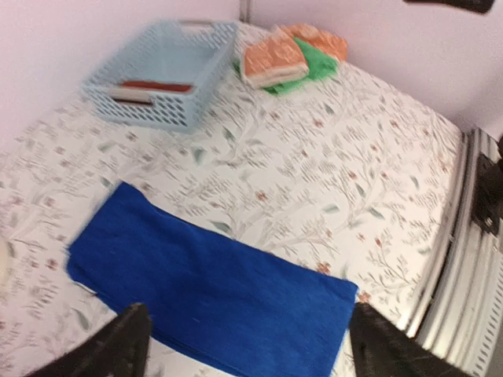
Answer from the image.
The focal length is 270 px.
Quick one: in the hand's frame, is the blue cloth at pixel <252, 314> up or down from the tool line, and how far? 14.7 centimeters down
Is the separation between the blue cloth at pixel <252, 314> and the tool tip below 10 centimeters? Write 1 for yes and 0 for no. 0
